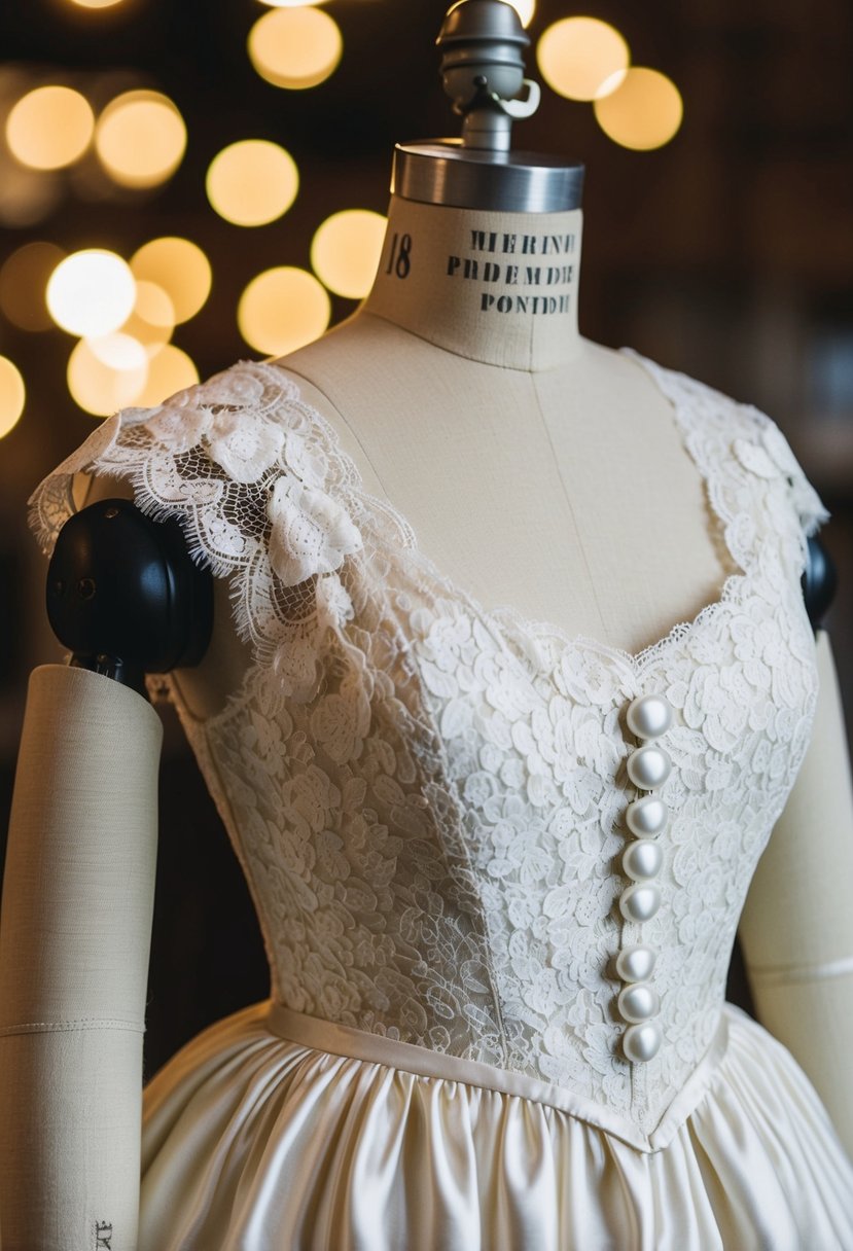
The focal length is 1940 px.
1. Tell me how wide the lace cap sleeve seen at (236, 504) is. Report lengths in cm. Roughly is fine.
That'd be about 17 centimetres.
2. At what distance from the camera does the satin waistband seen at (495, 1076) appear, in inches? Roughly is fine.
Roughly 44 inches.
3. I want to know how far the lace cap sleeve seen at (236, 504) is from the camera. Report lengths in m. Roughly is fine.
Roughly 1.11 metres from the viewpoint.
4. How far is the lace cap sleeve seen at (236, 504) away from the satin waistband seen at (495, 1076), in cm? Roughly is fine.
Best guess: 36 centimetres.
